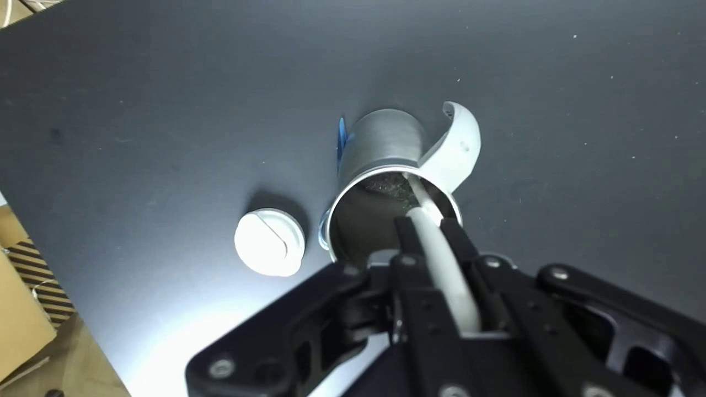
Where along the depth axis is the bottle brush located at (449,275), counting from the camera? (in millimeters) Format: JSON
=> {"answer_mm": 129}
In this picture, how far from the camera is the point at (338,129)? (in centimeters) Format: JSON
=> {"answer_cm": 46.1}
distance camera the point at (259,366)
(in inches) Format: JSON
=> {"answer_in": 3.3}
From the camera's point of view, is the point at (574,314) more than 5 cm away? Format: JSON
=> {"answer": true}
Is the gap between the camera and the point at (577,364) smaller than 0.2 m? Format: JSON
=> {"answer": true}
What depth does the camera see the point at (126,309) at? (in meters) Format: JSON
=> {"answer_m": 0.567}
